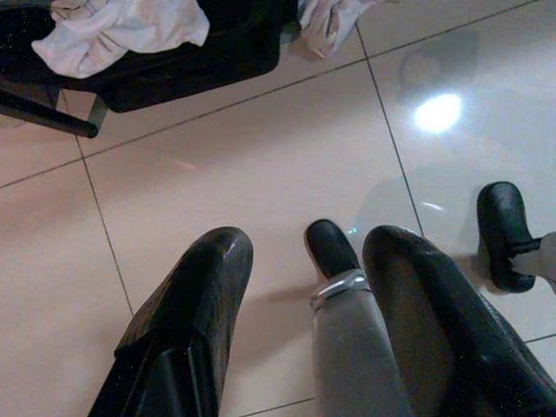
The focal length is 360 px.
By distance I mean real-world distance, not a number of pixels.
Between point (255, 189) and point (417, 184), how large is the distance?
29.9 cm

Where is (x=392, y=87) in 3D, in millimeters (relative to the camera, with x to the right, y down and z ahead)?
(208, -216, 631)

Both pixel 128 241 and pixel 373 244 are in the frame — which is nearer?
pixel 373 244

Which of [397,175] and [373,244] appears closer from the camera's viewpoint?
[373,244]

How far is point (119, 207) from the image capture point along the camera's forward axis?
2.286 feet

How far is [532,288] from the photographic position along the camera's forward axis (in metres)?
0.624

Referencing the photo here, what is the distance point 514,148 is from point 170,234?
2.166 ft

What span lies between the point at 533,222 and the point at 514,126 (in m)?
0.176

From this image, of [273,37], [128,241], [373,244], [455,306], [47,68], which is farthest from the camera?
[128,241]

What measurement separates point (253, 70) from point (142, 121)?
24.1 cm

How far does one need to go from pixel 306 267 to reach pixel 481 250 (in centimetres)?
32.2

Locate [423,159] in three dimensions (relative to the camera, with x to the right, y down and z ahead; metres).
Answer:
(0.266, -0.086, 0.634)

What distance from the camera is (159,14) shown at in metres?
0.378

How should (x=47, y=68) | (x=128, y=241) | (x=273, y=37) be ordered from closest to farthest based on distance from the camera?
1. (x=47, y=68)
2. (x=273, y=37)
3. (x=128, y=241)

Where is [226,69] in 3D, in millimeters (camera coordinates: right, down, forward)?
(-91, -245, 621)

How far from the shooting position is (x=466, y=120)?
0.622 meters

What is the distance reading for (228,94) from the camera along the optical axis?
2.158ft

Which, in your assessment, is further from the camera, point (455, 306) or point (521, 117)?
point (521, 117)

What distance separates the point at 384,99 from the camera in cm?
63.3

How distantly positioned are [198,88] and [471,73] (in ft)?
1.616

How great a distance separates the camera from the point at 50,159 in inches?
27.55

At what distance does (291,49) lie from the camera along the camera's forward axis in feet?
2.097

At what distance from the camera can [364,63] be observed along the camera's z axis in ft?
2.069
